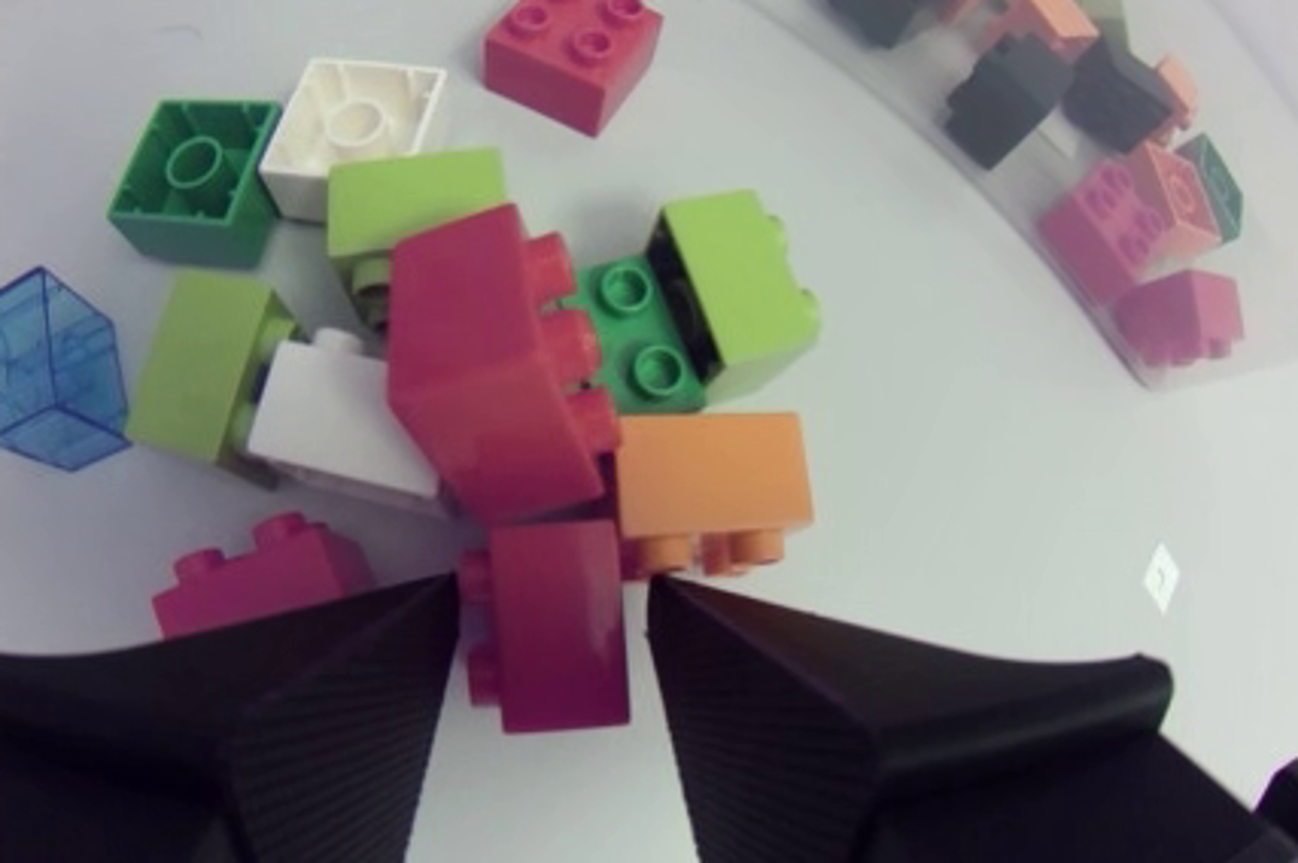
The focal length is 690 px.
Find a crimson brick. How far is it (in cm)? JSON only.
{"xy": [554, 627], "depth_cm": 9.4}
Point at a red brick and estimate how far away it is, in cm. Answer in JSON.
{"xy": [566, 44], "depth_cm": 14.1}
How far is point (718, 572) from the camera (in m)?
0.11
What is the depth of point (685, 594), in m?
0.08
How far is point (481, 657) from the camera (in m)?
0.10
